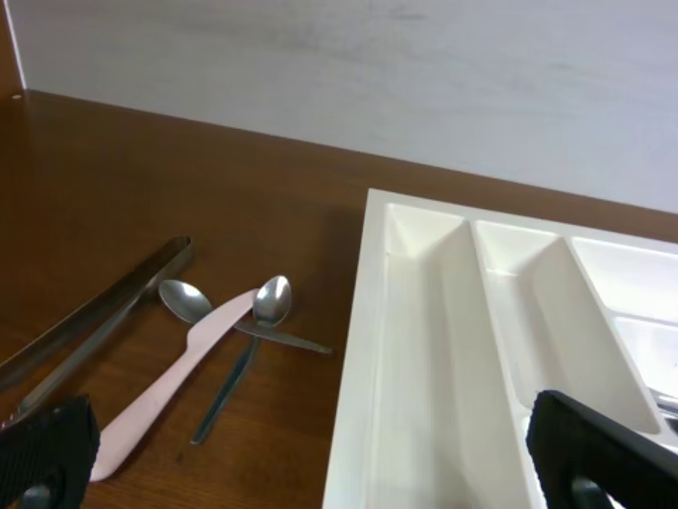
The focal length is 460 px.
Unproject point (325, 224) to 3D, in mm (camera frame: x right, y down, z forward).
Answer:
(-14, -30, 457)

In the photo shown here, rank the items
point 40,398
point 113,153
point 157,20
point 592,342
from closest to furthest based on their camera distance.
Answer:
point 40,398 < point 592,342 < point 113,153 < point 157,20

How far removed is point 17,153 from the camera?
1.589 feet

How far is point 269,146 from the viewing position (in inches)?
23.05

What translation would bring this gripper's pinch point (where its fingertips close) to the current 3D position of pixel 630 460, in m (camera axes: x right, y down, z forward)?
(0.048, -0.004, -0.026)

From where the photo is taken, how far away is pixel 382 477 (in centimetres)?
25.2

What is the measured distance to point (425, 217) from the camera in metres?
0.41

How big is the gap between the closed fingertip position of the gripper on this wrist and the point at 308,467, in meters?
0.18

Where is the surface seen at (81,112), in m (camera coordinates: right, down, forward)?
(-0.345, -0.190, 0.594)

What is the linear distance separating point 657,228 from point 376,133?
35.2 cm

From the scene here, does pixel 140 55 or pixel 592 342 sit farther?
pixel 140 55

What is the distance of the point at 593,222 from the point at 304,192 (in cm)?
33.7

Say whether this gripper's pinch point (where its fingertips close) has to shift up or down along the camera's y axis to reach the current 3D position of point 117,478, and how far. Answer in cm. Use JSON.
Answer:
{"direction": "down", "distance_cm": 8.1}

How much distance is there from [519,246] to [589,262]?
63 mm

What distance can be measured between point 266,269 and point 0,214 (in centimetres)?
24.5

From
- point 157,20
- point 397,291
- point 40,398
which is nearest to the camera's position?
point 40,398

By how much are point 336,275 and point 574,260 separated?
194mm

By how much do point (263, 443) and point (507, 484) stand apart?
0.425ft

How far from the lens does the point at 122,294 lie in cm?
33.1

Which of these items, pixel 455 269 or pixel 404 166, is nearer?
pixel 455 269

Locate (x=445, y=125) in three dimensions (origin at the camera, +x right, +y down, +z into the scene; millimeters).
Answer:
(132, -161, 578)

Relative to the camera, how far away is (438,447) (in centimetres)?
27.4

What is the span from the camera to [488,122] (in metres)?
0.57

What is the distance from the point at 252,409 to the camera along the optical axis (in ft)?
0.90

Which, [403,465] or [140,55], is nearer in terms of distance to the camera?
[403,465]

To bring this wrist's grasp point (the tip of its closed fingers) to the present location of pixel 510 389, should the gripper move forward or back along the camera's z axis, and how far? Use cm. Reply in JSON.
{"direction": "forward", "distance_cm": 16.0}

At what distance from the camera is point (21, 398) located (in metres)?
0.26
